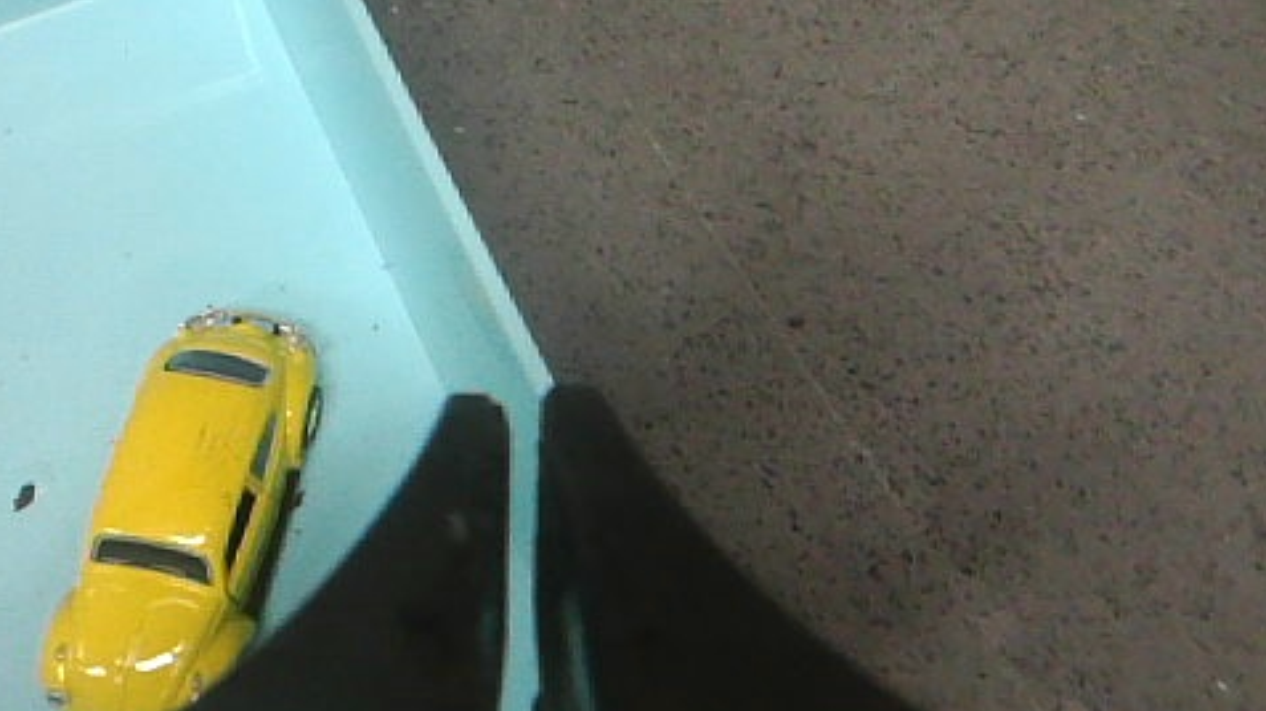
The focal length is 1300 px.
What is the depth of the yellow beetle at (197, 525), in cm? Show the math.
Physical size ≈ 4.4 cm
Endpoints: (101, 491), (271, 552)
Size in pixels = √((271 − 101)² + (552 − 491)²) = 181 px
Distance from the camera = focal length × physical size ÷ size in pixels = 1300 × 4.4 ÷ 181 = 31.6 cm
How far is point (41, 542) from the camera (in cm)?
34.0
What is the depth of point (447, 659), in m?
0.069
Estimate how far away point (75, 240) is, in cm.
38.0
